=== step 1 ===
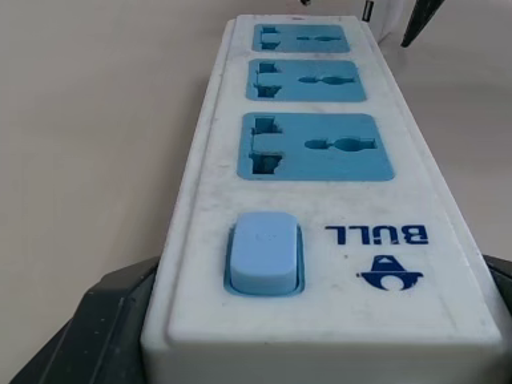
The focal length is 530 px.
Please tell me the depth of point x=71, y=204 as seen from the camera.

15.5 centimeters

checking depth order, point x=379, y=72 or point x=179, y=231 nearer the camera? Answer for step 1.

point x=179, y=231

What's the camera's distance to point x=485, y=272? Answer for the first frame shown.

8.5 centimeters

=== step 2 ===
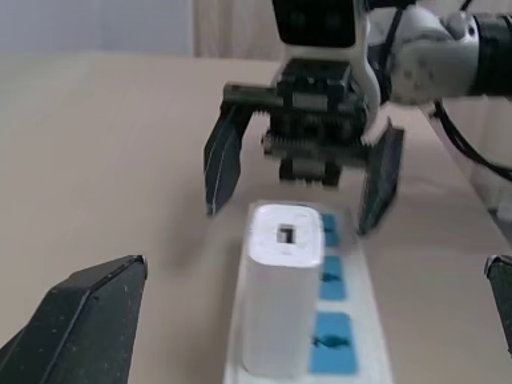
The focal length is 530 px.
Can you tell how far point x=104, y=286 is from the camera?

8.2 centimeters

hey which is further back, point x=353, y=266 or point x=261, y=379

point x=353, y=266

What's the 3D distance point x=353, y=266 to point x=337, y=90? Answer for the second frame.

9.2 centimeters

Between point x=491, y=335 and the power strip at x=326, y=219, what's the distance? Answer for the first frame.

3.5 centimeters

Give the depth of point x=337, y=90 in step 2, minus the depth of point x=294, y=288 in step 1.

19.1 centimeters

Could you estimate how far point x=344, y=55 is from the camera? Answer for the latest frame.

28.1 centimeters

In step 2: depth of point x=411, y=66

34.4 centimeters

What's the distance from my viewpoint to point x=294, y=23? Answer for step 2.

26.6 centimeters

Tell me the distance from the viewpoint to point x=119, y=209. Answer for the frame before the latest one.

15.3 centimeters

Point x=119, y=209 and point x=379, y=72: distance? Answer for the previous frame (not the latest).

8.9 centimeters

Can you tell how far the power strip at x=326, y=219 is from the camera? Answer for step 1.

9.6 centimeters

